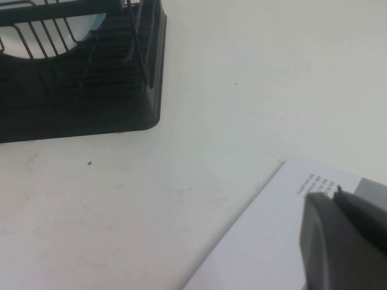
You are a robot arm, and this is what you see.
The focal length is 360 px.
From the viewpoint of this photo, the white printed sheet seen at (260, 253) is 0.242 m away.
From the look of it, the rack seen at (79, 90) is 0.375 m from the camera.
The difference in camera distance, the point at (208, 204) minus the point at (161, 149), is -0.055 m.
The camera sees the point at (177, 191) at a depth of 0.298 m.
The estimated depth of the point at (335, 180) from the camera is 0.281 m.
